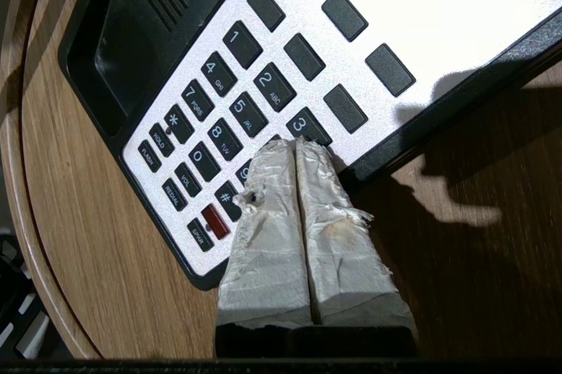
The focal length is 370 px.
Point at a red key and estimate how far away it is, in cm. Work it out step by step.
Location: (217, 226)
Opposite edges: (206, 207), (224, 236)
Size in the image = √((224 − 206)² + (236 − 207)²) = 34 px
True size ≈ 1.5 cm
Distance = focal length × true size / size in the image = 370 × 1.5 / 34 = 16.3 cm
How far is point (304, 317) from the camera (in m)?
0.068
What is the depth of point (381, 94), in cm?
10.7
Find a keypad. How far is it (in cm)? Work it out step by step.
Location: (248, 114)
Opposite edges: (237, 99), (259, 131)
Size in the image = √((259 − 237)² + (131 − 99)²) = 39 px
True size ≈ 1.5 cm
Distance = focal length × true size / size in the image = 370 × 1.5 / 39 = 14.2 cm
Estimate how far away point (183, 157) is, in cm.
16.1
